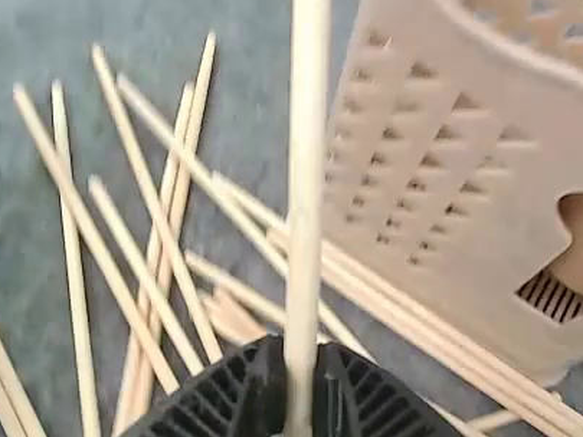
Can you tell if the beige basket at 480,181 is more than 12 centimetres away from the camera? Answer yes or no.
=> yes
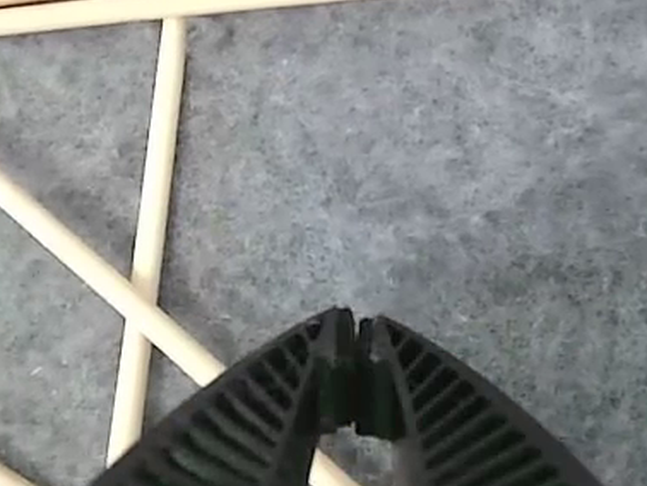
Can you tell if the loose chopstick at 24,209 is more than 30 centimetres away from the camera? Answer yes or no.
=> no
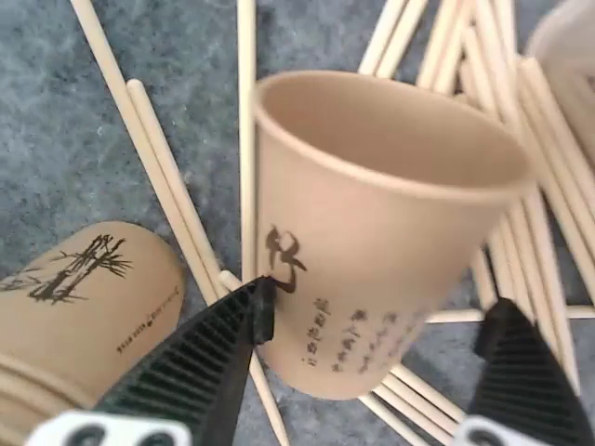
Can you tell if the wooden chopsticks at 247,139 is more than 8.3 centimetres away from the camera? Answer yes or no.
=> yes
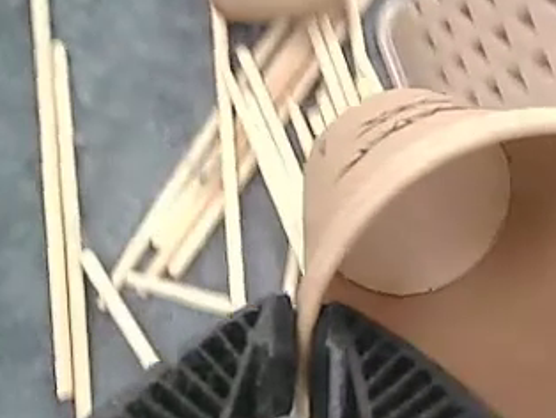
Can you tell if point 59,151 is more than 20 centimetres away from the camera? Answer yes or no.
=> yes
